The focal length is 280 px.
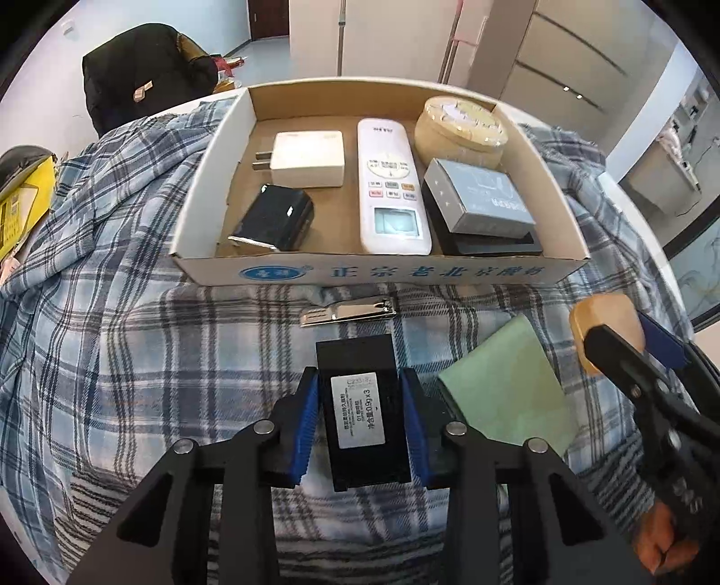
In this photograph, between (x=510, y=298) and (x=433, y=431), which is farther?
(x=510, y=298)

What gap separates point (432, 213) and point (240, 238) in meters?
0.113

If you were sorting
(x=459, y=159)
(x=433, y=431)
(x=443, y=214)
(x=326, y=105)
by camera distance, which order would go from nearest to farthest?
(x=433, y=431) < (x=443, y=214) < (x=459, y=159) < (x=326, y=105)

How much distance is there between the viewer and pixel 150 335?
124 millimetres

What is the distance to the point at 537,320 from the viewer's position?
0.506 feet

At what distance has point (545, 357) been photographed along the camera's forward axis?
0.138 m

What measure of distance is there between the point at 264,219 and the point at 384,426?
11.2cm

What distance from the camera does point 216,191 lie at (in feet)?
0.487

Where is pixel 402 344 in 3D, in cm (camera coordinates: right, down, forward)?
(2.3, 2.2, 14.3)

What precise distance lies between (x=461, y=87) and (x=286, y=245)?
1.601 metres

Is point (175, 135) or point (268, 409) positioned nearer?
point (268, 409)

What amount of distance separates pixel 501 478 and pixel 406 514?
72mm

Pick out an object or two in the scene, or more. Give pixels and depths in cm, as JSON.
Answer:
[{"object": "cardboard box", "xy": [450, 272], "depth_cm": 13.7}]

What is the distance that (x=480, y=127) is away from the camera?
15.7 cm

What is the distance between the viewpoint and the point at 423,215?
15.5 centimetres

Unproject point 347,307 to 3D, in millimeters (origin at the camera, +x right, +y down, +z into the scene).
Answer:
(-6, 2, 143)

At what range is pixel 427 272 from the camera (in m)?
0.135

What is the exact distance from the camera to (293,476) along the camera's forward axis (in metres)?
0.065
